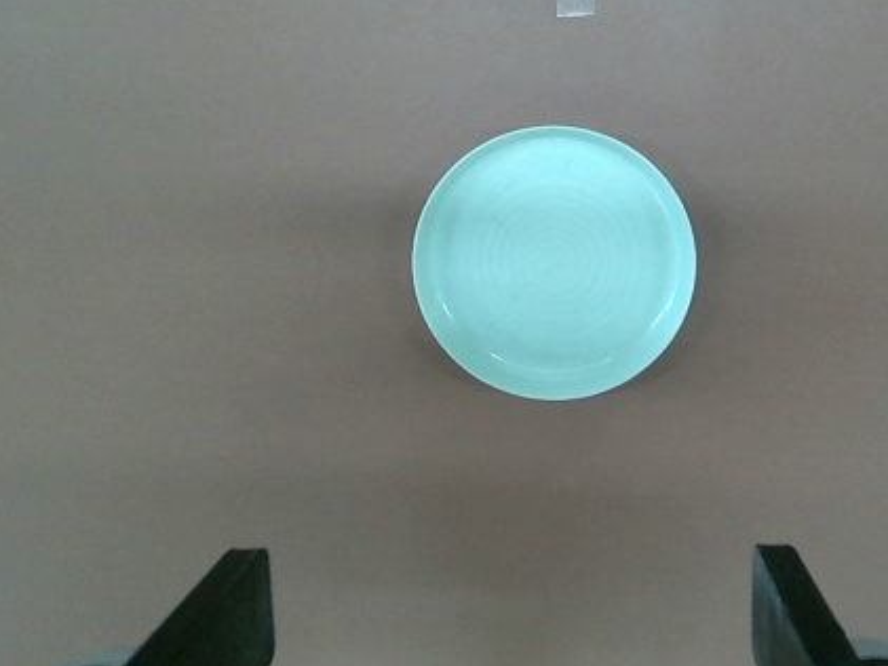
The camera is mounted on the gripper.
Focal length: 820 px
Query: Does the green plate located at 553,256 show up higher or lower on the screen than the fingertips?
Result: higher
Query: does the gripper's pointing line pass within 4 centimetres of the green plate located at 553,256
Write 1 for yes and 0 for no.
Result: 1
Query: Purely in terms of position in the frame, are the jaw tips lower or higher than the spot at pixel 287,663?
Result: higher
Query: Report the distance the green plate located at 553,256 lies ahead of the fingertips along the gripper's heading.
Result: 0.385 metres
